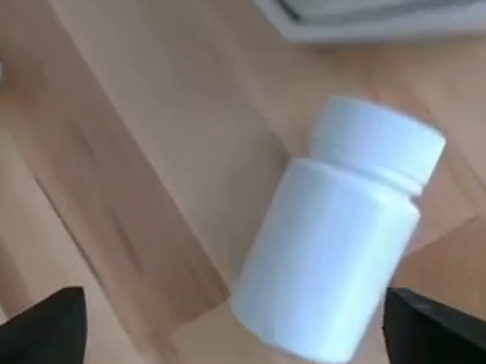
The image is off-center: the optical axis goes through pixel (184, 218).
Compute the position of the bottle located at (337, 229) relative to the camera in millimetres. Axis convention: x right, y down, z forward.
(39, 3, 142)

